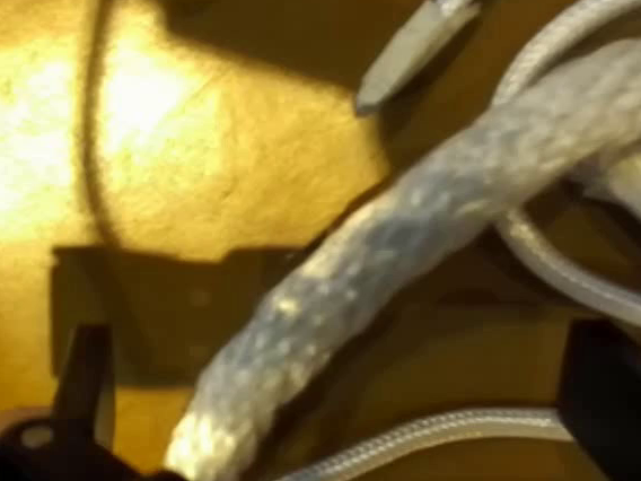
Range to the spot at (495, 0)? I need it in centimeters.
16.5 cm

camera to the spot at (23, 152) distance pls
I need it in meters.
0.186 m

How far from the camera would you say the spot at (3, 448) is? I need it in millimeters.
108 mm

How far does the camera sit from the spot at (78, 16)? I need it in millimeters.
177 mm

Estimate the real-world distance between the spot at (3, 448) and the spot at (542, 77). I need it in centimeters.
11.7 cm

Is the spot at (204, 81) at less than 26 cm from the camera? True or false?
True

